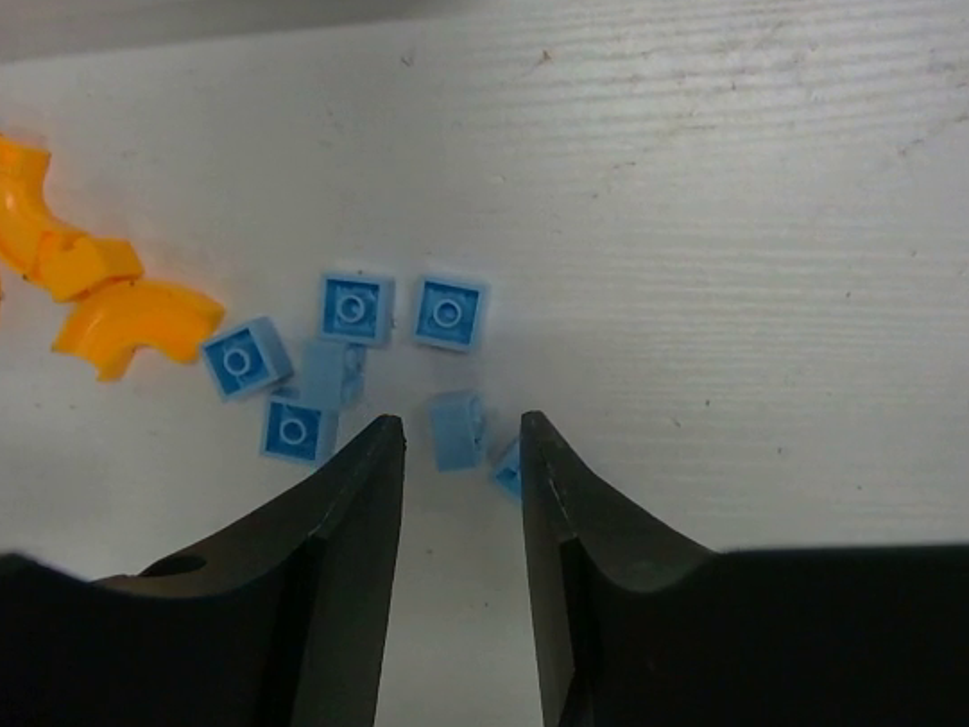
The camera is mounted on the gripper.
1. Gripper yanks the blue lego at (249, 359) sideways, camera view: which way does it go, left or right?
right
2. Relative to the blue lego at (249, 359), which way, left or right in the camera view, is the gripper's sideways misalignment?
right
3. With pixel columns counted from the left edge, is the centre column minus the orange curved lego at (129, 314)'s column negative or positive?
positive
